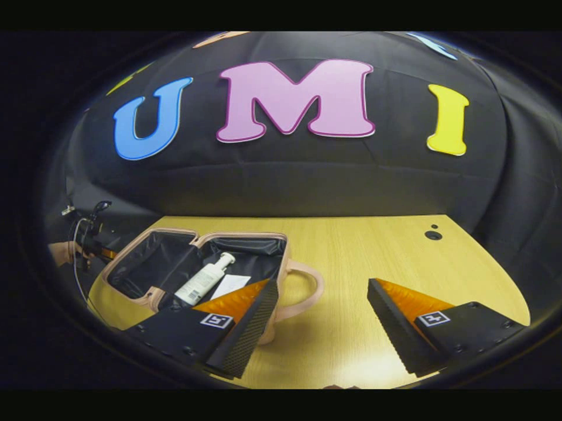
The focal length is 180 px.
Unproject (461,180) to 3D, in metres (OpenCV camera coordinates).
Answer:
(0.580, -0.141, 0.335)

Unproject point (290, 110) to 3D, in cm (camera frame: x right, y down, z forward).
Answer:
(0.6, -26.0, 34.0)

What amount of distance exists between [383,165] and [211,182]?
487 millimetres

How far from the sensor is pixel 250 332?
75mm

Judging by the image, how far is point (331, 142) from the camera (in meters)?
0.380

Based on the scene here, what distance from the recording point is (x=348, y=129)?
0.349 metres

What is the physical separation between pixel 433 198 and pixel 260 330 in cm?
61.7

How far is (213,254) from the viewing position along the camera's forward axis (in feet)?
1.336

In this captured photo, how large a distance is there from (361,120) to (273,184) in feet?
0.975

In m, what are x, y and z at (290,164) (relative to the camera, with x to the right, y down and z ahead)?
(0.020, -0.132, 0.437)

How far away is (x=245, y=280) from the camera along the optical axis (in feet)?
1.046

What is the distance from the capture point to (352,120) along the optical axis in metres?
0.331

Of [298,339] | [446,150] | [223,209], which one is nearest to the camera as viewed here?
[298,339]

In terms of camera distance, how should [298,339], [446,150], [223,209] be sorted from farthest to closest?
[223,209], [446,150], [298,339]

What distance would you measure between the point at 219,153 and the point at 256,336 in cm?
46.6

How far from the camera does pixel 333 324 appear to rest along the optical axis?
0.213 m

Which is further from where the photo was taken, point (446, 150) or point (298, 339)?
point (446, 150)

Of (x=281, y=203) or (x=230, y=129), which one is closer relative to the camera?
(x=230, y=129)

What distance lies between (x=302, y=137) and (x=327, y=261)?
326 mm

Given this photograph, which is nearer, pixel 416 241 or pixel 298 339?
pixel 298 339

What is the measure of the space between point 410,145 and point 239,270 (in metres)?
0.533

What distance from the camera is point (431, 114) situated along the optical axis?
250 mm

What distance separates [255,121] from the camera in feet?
1.202
